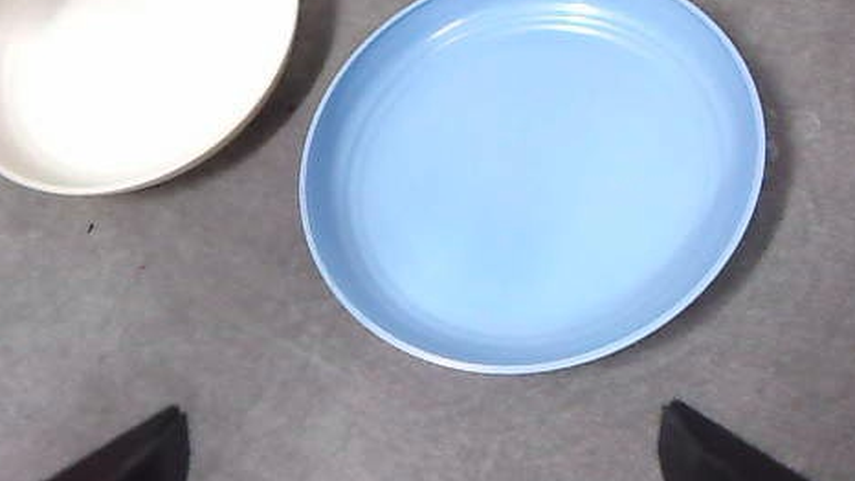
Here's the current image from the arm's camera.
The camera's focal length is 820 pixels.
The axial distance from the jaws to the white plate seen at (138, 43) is 38 centimeters.
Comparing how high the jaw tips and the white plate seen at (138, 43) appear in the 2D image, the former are lower.
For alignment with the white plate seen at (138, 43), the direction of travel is left.
